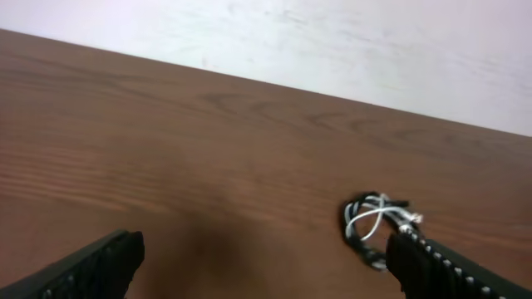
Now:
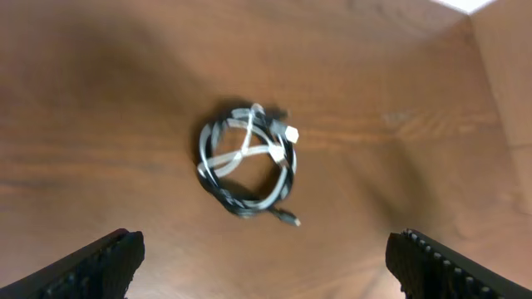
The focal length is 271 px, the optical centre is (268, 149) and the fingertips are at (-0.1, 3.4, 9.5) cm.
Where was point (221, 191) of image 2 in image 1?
[363, 246]
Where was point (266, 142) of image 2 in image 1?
[395, 222]
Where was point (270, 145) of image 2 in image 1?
[399, 223]
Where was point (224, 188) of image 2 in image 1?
[364, 244]
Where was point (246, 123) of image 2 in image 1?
[377, 207]
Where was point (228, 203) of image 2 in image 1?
[369, 256]
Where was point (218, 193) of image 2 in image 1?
[360, 248]
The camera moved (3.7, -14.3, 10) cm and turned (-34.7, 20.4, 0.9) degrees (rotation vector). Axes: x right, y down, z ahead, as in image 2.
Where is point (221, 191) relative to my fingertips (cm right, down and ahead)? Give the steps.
Match in image 1: (363, 246)
Lens distortion: small
With the camera's turn undone = (363, 246) rotated by (34.7, -20.4, -0.9) degrees = (259, 73)
Parallax in y = 73 − 191 = -118 px
Pixels from centre = 73 − 149 = -76 px
Depth = (focal length × move down − pixels from centre × move ahead) / parallax = (271 × (-14.3) − (-76) × 10) / (-118) = (-3875.3 − (-760)) / (-118) = -3115.3 / (-118) = 26.4 cm
Right of the camera = (x − centre x) × depth / focal length = (221 − 268) × 26.4 / 271 = -4.6 cm
Down from the camera = (y − centre y) × depth / focal length = (191 − 149) × 26.4 / 271 = 4.1 cm
From the fingertips = (right, down, depth) − fingertips = (-4.6, 4.1, 26.4) − (-0.1, 3.4, 9.5) = (-4.5, 0.7, 16.9) cm
Is that point where the fingertips would close? no
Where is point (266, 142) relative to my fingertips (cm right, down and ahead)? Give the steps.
Match in image 1: (395, 222)
Lens distortion: small
With the camera's turn undone = (395, 222) rotated by (34.7, -20.4, -0.9) degrees = (289, 50)
Parallax in y = 50 − 142 = -92 px
Pixels from centre = 50 − 149 = -99 px
Depth = (focal length × move down − pixels from centre × move ahead) / parallax = (271 × (-14.3) − (-99) × 10) / (-92) = (-3875.3 − (-990)) / (-92) = -2885.3 / (-92) = 31.4 cm
Right of the camera = (x − centre x) × depth / focal length = (266 − 268) × 31.4 / 271 = -0.2 cm
Down from the camera = (y − centre y) × depth / focal length = (142 − 149) × 31.4 / 271 = -0.8 cm
From the fingertips = (right, down, depth) − fingertips = (-0.2, -0.8, 31.4) − (-0.1, 3.4, 9.5) = (-0.1, -4.2, 21.9) cm
Is that point where the fingertips would close? no
